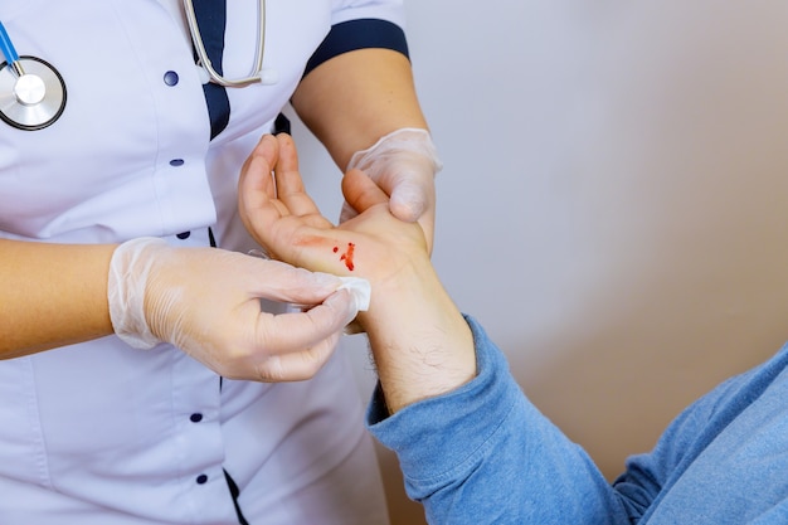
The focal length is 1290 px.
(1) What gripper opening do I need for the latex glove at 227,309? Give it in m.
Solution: 0.078 m
